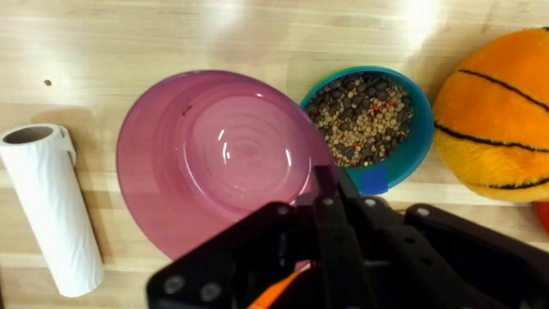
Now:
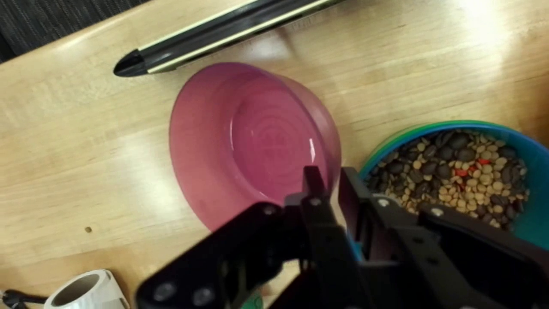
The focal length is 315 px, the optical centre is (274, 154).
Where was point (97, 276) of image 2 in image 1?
[50, 129]
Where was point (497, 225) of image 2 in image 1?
[383, 149]
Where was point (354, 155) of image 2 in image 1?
[308, 78]
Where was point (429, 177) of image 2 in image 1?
[355, 105]
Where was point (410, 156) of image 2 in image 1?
[348, 87]
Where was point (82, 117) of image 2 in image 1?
out of view
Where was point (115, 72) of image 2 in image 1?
out of view
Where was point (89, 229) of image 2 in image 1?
[49, 82]
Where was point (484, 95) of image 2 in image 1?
[406, 60]
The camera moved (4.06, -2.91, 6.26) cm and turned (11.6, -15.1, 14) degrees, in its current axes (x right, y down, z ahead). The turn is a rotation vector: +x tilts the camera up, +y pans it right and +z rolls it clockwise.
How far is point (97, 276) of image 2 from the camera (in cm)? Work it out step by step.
Match in image 1: (50, 129)
Lens distortion: small
Without the rotation = (50, 129) rotated by (-11.6, 15.1, -14) degrees = (162, 231)
Disparity in x = 162 - 97 = 65 px
Pixels from centre = 162 - 274 = -112 px
Depth = (focal length * move right - pixels from centre * move ahead) / disparity = (315 * 4.06 - (-112) * 6.26) / 65 = (1278.9 - (-701.12)) / 65 = 1980.02 / 65 = 30.5 cm
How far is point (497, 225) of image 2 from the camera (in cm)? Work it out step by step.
Match in image 1: (383, 149)
Lens distortion: small
Without the rotation = (383, 149) rotated by (-11.6, 15.1, -14) degrees = (492, 175)
Disparity in y = 175 - 225 = -50 px
Pixels from centre = 175 - 154 = 21 px
Depth = (focal length * move down - pixels from centre * move ahead) / disparity = (315 * (-2.91) - 21 * 6.26) / (-50) = (-916.65 - 131.46) / (-50) = -1048.11 / (-50) = 21.0 cm
